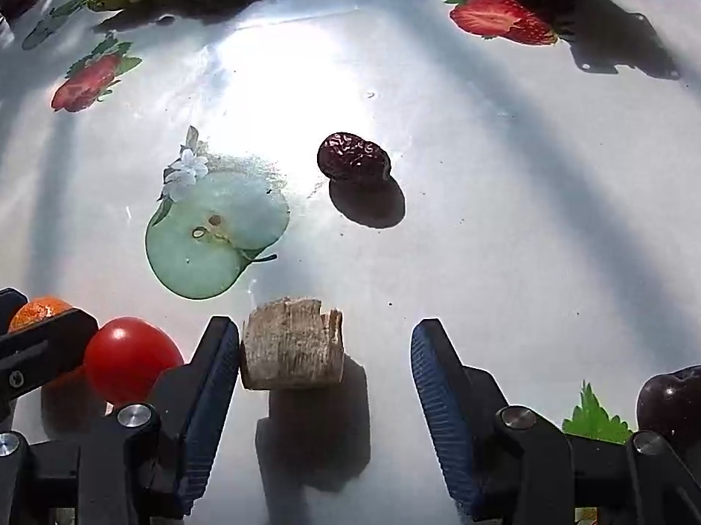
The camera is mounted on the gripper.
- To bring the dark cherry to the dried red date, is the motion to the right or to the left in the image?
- left
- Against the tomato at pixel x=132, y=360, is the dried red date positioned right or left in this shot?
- right
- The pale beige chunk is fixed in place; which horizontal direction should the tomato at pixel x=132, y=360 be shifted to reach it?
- right
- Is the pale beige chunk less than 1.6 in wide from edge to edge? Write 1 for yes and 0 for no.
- 1
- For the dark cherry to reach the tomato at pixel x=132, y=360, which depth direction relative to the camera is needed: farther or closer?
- farther
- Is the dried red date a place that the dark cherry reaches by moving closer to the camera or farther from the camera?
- farther
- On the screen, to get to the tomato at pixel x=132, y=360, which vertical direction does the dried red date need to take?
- down
